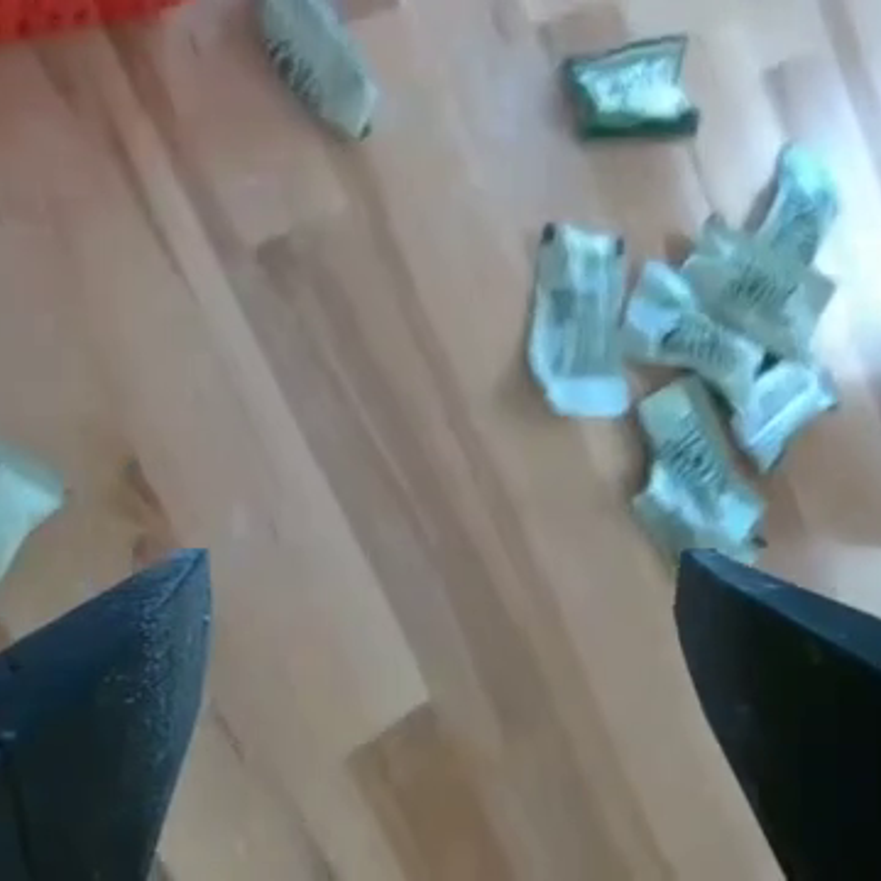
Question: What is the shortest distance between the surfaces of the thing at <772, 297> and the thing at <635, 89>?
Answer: approx. 0.03 metres

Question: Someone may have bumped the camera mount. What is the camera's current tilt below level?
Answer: approx. 63°

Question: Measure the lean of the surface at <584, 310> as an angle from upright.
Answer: approx. 86°

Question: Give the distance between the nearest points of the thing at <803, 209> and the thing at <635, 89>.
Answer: approx. 0.04 metres

